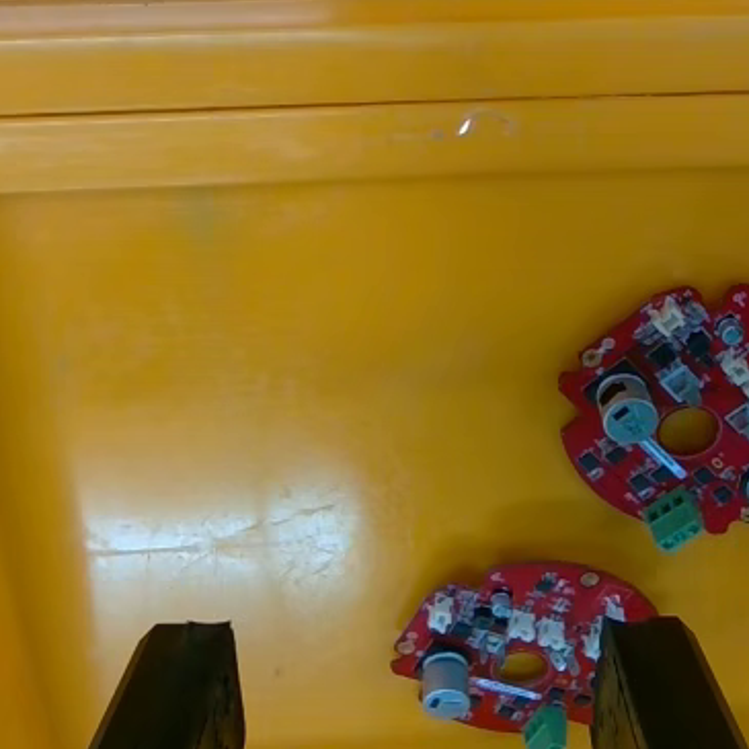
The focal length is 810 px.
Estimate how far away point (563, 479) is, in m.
0.267
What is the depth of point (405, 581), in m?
0.277
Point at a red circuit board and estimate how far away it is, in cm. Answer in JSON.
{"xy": [557, 616], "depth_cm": 26.9}
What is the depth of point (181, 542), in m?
0.267
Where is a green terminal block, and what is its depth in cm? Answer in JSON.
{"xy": [674, 520], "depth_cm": 26.2}
